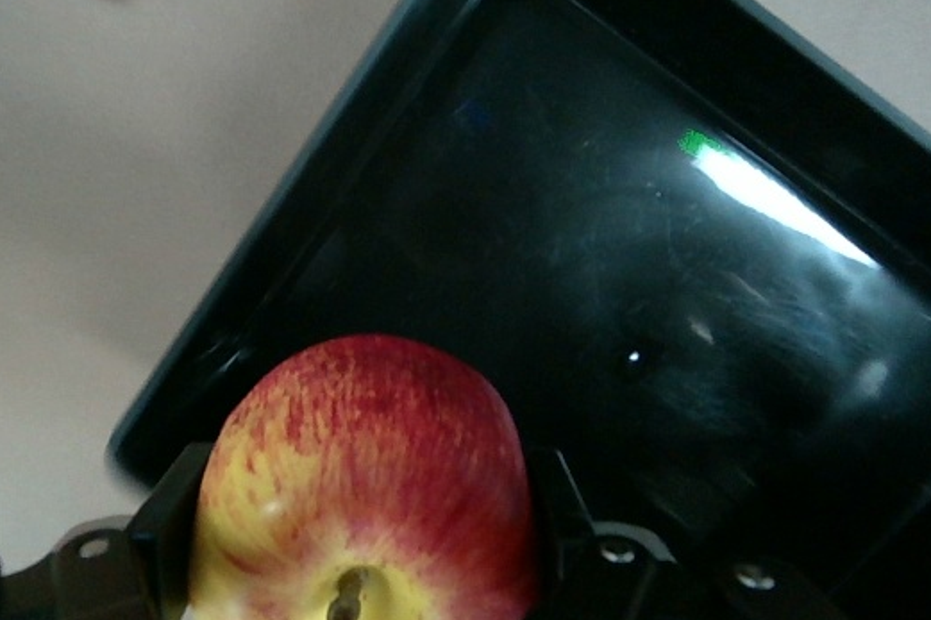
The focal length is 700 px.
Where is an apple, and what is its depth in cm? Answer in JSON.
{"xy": [360, 497], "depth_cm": 12.0}
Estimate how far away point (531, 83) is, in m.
0.31
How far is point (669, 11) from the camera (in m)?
0.25
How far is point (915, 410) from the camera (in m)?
0.33
